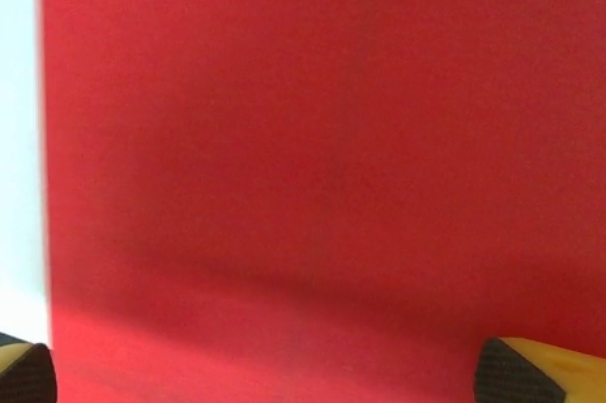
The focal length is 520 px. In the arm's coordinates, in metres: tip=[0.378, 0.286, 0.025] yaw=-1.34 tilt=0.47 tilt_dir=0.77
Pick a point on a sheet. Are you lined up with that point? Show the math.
Sheet: pixel (358, 120)
Going straight down, the gripper lands at: (278, 343)
Gap right in the image ≈ 0.016 m
Gap up in the image ≈ 0.045 m
Image right, in the arm's axes = (cos(yaw), sin(yaw)) = (cos(-1.34), sin(-1.34)) = (0.229, -0.973)
Image up, in the arm's axes = (-sin(yaw), cos(yaw)) = (0.973, 0.229)
Move = gap right × image right + gap up × image up = 0.016 × (0.229, -0.973) + 0.045 × (0.973, 0.229) = (0.047, -0.005) m
New position = tip + move = (0.378, 0.286) + (0.047, -0.005) = (0.425, 0.281) m
Length of the move = √(0.047² + (-0.005)²) = 0.047 m
Lined up (within 0.02 m)? 0.047 ≥ 0.02, so no
